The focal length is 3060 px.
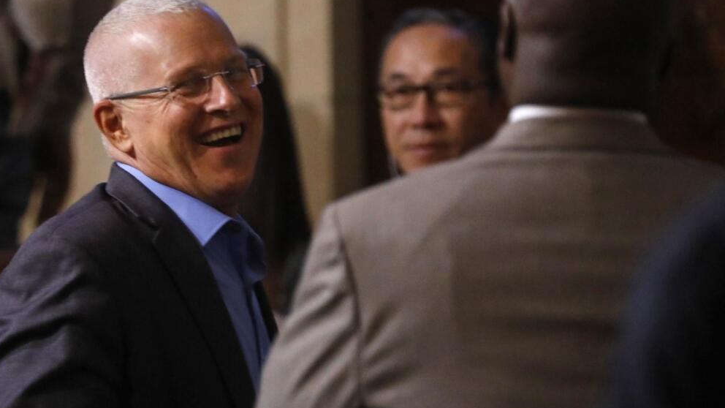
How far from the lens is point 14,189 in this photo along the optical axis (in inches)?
434

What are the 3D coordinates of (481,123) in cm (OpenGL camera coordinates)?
(33, 22, -845)

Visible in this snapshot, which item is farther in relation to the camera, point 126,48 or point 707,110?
point 707,110

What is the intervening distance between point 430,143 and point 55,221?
3221mm

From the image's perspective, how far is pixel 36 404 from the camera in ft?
14.3

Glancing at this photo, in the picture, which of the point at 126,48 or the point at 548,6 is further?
the point at 126,48

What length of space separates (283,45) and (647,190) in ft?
27.3

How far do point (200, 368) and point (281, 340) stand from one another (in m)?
1.26

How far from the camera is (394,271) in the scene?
3.61 meters

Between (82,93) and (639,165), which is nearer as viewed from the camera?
(639,165)

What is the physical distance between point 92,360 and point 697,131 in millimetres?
7214

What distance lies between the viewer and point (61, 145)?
1146 centimetres

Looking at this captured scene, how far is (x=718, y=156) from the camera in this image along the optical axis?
38.0ft

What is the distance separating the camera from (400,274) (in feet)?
11.8

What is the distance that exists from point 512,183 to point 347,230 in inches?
8.4

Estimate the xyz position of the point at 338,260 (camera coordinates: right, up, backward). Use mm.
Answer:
(-29, -68, -3656)

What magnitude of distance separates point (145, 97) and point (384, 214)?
84.2 inches

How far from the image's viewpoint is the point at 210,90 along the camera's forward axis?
5.79 metres

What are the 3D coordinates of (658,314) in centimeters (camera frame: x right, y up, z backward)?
(21, -8, -220)

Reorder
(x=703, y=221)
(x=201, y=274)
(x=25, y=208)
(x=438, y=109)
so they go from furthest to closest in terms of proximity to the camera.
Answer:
(x=25, y=208), (x=438, y=109), (x=201, y=274), (x=703, y=221)

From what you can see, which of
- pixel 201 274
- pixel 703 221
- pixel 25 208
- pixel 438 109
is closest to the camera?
pixel 703 221

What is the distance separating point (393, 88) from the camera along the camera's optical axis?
340 inches

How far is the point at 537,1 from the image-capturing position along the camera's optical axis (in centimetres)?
372
